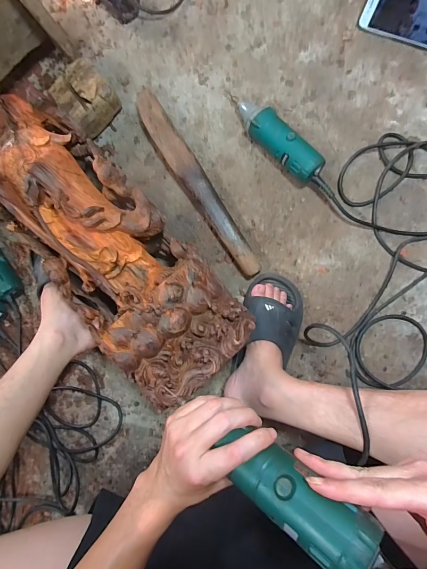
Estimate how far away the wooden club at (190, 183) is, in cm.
60.3
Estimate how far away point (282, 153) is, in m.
0.541
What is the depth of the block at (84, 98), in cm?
62.2
